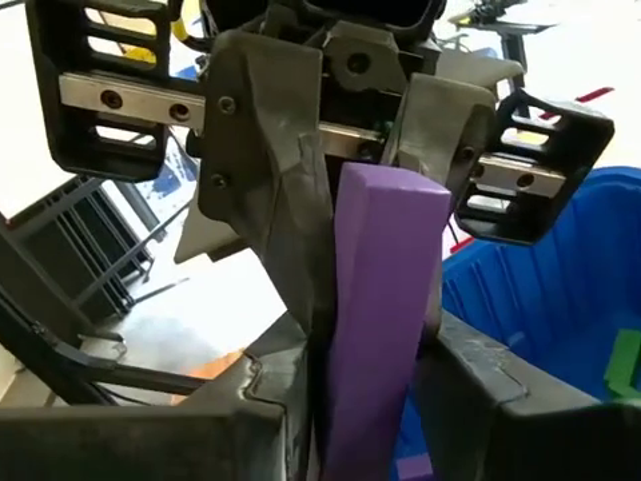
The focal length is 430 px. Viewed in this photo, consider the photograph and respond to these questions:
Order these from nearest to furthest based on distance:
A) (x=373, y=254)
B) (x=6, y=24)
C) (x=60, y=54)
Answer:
(x=373, y=254) < (x=60, y=54) < (x=6, y=24)

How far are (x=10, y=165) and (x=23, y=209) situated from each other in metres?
0.225

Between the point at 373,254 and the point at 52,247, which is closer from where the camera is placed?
the point at 373,254

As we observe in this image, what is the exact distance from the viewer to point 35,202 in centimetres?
223.6

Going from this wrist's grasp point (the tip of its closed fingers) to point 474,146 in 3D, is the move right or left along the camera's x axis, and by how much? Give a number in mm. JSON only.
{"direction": "right", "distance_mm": 38}

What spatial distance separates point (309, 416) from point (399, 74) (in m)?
0.108

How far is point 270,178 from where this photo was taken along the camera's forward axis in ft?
0.415

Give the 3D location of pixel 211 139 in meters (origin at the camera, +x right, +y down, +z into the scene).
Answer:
(-0.032, -0.030, 0.127)

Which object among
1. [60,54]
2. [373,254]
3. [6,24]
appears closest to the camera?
[373,254]

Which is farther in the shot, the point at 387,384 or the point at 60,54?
the point at 60,54

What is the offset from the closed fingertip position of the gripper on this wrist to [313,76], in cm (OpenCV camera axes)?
(-1.3, -6.6, 1.4)

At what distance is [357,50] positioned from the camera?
0.135m

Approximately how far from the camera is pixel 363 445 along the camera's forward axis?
0.281 feet

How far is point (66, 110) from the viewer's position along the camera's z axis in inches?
5.35

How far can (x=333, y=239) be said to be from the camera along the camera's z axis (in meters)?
0.094

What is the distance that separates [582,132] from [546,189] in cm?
2.3

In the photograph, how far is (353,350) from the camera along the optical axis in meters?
0.079

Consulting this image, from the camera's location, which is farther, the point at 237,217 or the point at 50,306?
the point at 50,306

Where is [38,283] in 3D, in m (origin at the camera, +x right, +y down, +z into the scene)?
(-1.501, 0.231, 2.278)

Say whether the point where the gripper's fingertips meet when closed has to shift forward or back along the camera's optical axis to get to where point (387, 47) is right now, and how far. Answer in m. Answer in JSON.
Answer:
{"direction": "forward", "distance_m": 0.028}

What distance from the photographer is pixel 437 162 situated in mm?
123

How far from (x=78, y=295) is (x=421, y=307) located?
2.750m

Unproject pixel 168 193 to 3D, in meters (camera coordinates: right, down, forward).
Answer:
(-1.090, -0.341, 3.107)

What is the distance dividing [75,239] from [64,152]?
2679 mm

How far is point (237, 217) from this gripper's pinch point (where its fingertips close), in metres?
0.052

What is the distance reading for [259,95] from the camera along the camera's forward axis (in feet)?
0.395

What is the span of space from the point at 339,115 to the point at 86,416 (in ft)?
0.411
